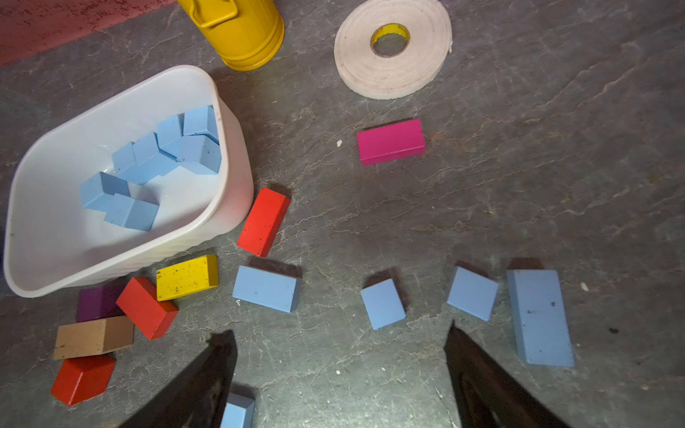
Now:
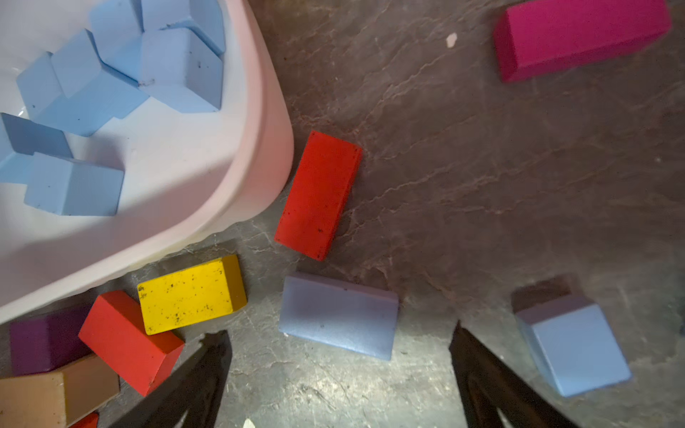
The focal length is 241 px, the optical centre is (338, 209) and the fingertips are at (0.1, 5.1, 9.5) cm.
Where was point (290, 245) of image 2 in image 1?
[245, 248]
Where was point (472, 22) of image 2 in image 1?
[349, 135]
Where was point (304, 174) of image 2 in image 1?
[256, 209]
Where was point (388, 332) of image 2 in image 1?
[290, 296]
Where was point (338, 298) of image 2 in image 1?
[266, 277]
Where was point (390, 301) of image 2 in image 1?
[293, 279]
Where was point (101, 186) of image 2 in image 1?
[145, 212]
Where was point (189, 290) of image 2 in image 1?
[186, 273]
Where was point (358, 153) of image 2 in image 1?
[287, 199]
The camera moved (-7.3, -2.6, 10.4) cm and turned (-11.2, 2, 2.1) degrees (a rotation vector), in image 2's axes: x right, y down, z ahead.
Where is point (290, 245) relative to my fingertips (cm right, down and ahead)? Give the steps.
Same point in image 1: (245, 248)
Lens distortion: small
With the camera's turn undone = (245, 248) rotated by (11.2, -2, -2.1) degrees = (237, 204)
Parallax in x = 237 − 290 = -53 px
Pixels from centre = 237 − 338 = -101 px
Depth = (focal length × move right − pixels from centre × move ahead) / parallax = (241 × (-7.3) − (-101) × 10.4) / (-53) = (-1759.3 − (-1050.4)) / (-53) = -708.9 / (-53) = 13.4 cm
Right of the camera ≈ -2.7 cm
Down from the camera ≈ 1.8 cm
Offset = (right, down, depth) − fingertips = (-2.7, 1.8, 13.4) − (0.1, 5.1, 9.5) = (-2.8, -3.3, 3.9) cm
Between the fingers? no
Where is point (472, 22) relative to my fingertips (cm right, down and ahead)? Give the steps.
Same point in image 1: (349, 135)
Lens distortion: small
With the camera's turn undone = (349, 135) rotated by (11.2, -2, -2.1) degrees = (337, 79)
Parallax in x = 337 − 472 = -135 px
Pixels from centre = 337 − 338 = -1 px
Depth = (focal length × move right − pixels from centre × move ahead) / parallax = (241 × (-7.3) − (-1) × 10.4) / (-135) = (-1759.3 − (-10.4)) / (-135) = -1748.9 / (-135) = 13.0 cm
Right of the camera ≈ 7.3 cm
Down from the camera ≈ -9.5 cm
Offset = (right, down, depth) − fingertips = (7.3, -9.5, 13.0) − (0.1, 5.1, 9.5) = (7.2, -14.6, 3.5) cm
Between the fingers? no
